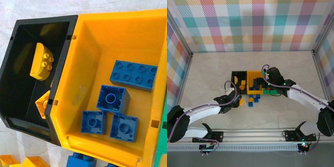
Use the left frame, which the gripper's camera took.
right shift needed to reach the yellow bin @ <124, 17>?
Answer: yes
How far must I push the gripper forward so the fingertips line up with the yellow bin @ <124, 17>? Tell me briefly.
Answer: Estimated 15.6 centimeters.
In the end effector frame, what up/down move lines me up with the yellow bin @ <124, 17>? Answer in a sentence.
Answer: Offset is 6.7 centimeters up.
